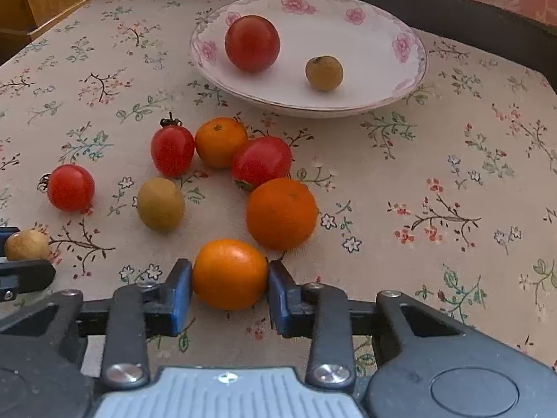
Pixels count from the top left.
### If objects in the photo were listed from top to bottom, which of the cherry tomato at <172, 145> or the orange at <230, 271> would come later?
The orange

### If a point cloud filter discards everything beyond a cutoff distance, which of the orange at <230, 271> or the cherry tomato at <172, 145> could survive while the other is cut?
The orange

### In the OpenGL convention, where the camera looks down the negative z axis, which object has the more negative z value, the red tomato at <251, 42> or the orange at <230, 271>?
The red tomato

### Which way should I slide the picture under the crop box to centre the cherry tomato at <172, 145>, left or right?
Right

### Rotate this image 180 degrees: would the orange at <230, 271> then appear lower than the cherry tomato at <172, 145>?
No

